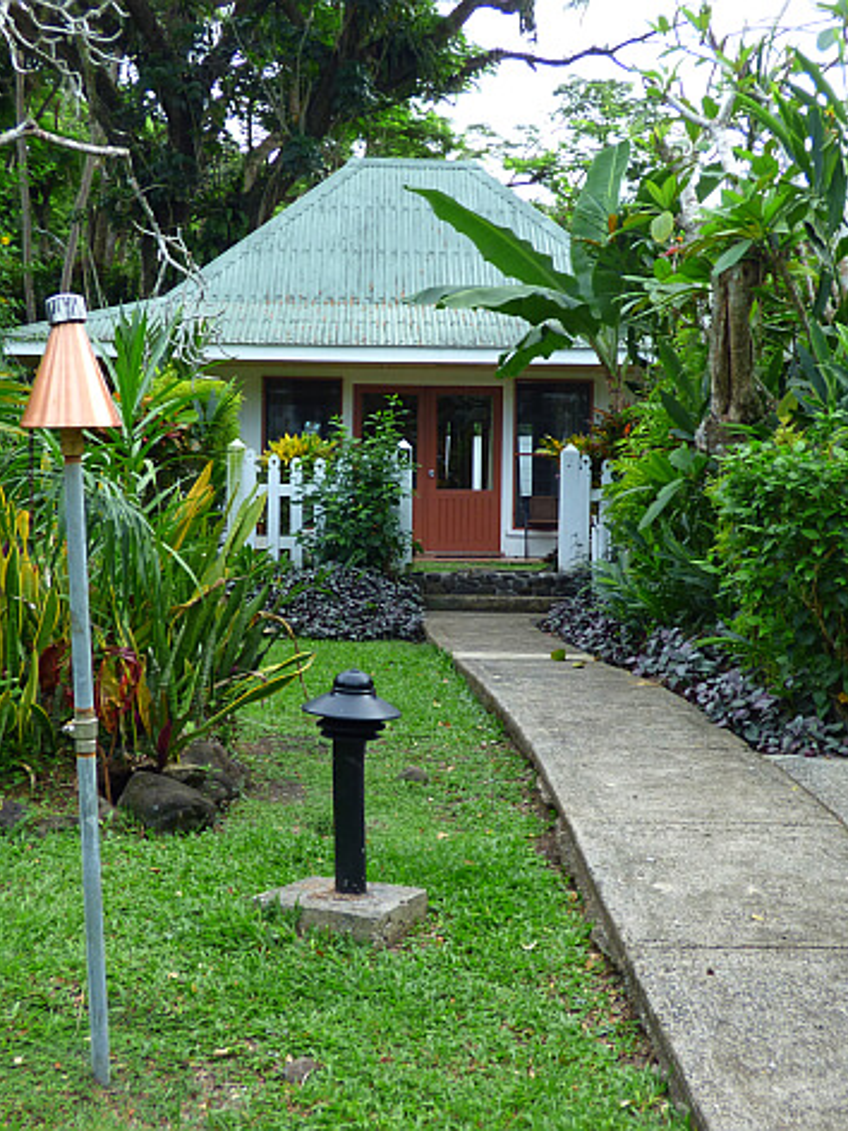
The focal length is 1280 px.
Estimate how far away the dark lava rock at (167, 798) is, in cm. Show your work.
Opposite edges: (126, 784), (212, 825)
Real span ≈ 34.0 cm
Span in the image = sqrt((212 - 126)^2 + (825 - 784)^2) = 95 px
Distance from the camera = focal length * real span / span in the image = 1280 * 34.0 / 95 = 458.1 cm
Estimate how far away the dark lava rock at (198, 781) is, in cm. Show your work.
Opposite edges: (172, 765), (231, 802)
Real span ≈ 26.5 cm
Span in the image = sqrt((231 - 172)^2 + (802 - 765)^2) = 70 px
Distance from the camera = focal length * real span / span in the image = 1280 * 26.5 / 70 = 484.6 cm
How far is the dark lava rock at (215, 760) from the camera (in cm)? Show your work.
Opposite edges: (183, 750), (245, 780)
Real span ≈ 28.0 cm
Span in the image = sqrt((245 - 183)^2 + (780 - 750)^2) = 69 px
Distance from the camera = focal length * real span / span in the image = 1280 * 28.0 / 69 = 519.4 cm
